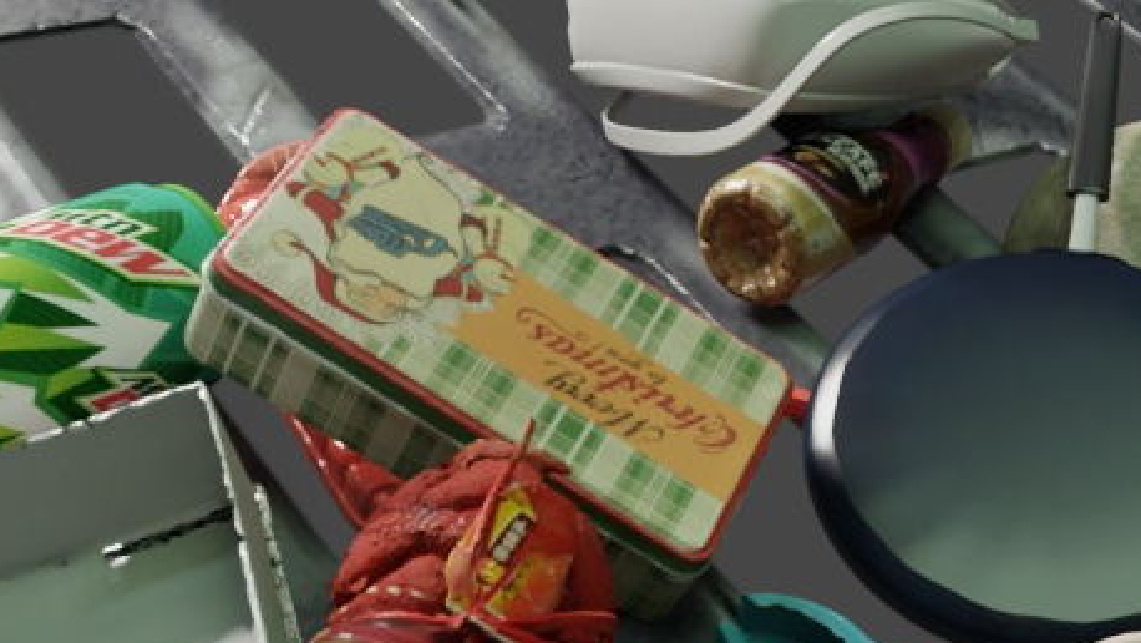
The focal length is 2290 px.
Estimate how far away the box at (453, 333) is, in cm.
83.5
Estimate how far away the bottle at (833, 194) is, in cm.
102.6
